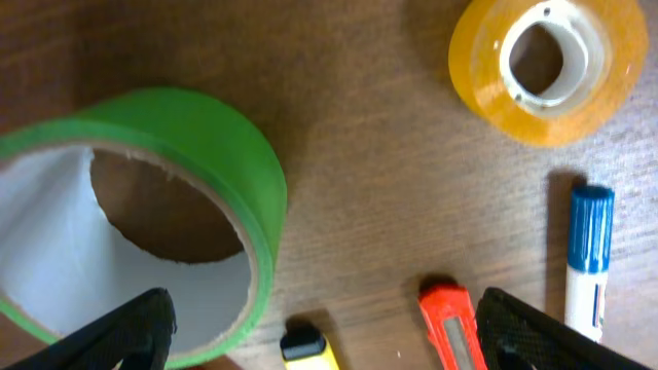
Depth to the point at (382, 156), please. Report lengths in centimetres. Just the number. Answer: 13.7
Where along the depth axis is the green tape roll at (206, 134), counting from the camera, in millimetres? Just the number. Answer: 97
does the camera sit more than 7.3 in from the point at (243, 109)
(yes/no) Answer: no
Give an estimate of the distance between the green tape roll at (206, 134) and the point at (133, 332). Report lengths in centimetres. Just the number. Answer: 5.4
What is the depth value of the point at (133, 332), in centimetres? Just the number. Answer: 7.6
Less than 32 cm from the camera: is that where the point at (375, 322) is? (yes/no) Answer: yes
